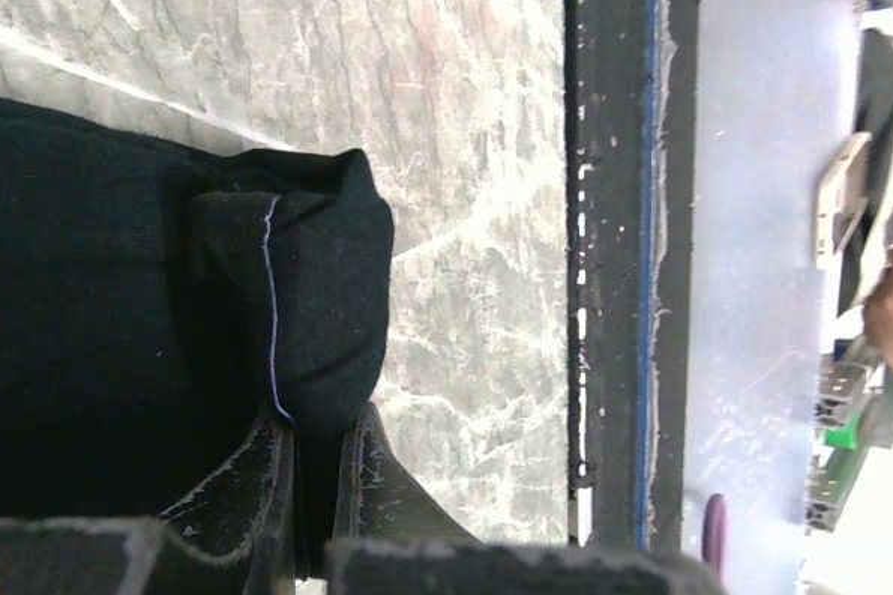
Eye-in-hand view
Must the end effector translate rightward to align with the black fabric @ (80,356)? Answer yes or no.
no

